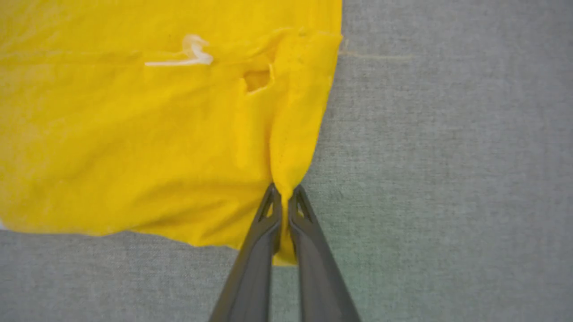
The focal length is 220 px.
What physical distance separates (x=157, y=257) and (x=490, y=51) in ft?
0.651

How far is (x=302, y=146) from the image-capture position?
0.300 ft

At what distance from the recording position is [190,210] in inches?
3.68

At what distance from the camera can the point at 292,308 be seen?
0.104m

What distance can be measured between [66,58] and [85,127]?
3.3 cm

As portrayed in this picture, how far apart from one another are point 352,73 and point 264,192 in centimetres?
7.1

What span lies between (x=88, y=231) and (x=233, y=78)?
93mm

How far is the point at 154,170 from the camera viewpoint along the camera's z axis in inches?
3.61

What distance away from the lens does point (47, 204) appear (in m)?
0.095

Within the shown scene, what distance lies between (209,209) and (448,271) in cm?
11.8

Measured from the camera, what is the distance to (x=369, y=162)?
10.4 centimetres

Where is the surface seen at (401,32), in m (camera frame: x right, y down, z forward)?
(0.059, -0.064, 0.109)

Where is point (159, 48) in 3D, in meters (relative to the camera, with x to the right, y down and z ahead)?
(-0.056, -0.050, 0.097)

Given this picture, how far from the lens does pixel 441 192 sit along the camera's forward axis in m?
0.105

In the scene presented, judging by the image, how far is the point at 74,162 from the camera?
0.307ft

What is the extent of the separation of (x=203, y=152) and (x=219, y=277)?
60mm

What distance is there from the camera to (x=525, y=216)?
10.7 cm

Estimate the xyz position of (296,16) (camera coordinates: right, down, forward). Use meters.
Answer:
(0.005, -0.067, 0.101)
